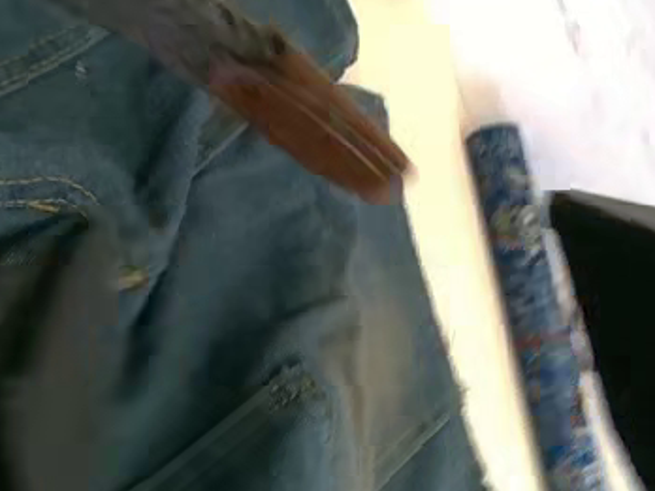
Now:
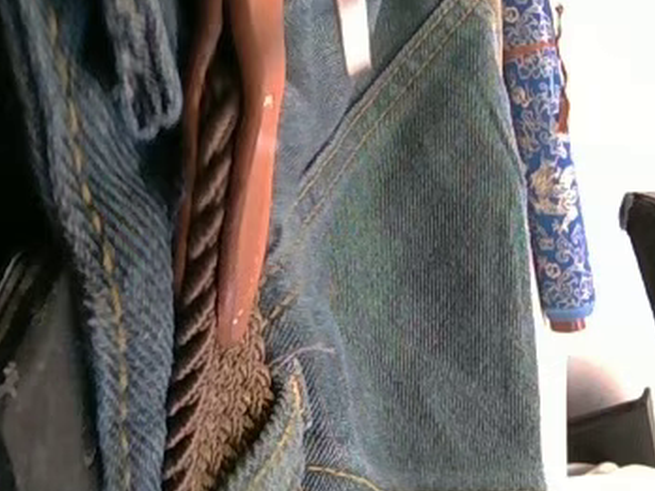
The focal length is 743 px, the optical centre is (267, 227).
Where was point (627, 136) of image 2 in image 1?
out of view
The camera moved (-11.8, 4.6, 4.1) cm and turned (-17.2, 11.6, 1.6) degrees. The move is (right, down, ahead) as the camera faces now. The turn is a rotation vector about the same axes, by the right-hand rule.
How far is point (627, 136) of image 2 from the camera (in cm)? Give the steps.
Match in image 1: out of view, so can't triangulate
Estimated depth ≈ 73.4 cm
